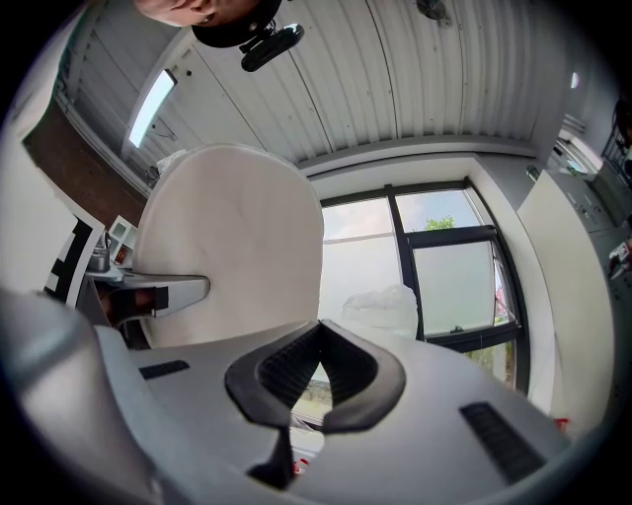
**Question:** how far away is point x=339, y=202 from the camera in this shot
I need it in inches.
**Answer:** 66.1 inches

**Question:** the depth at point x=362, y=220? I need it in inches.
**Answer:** 58.0 inches

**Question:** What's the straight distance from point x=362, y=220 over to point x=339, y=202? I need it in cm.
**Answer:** 38.8 centimetres

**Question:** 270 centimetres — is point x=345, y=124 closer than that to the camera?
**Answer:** yes

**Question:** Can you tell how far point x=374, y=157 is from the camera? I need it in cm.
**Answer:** 131.0 centimetres

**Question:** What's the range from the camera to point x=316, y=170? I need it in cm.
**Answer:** 153.6 centimetres

